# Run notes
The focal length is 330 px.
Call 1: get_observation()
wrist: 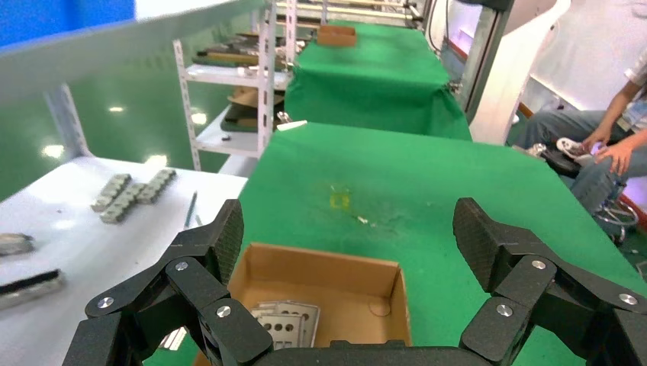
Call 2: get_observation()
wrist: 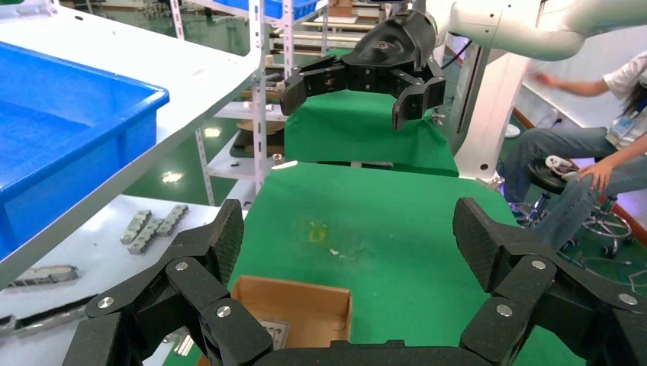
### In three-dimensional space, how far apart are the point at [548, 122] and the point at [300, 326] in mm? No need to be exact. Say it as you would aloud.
Three thousand one hundred seventy-seven millimetres.

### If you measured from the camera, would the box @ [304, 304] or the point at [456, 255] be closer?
The box @ [304, 304].

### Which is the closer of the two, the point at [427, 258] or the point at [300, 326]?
The point at [300, 326].

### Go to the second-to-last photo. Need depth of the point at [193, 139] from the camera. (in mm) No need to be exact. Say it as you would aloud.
One thousand five hundred sixty millimetres.

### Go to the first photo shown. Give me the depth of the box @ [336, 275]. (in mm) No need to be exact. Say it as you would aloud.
Three hundred eighty-four millimetres.

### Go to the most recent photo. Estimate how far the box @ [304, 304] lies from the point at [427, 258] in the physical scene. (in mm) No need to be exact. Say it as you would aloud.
Two hundred sixty-one millimetres.

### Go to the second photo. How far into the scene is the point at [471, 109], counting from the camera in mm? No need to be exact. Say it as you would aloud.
One thousand seven hundred seventy-eight millimetres.

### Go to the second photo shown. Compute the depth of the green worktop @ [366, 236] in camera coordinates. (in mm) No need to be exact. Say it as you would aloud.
Six hundred eighty millimetres.

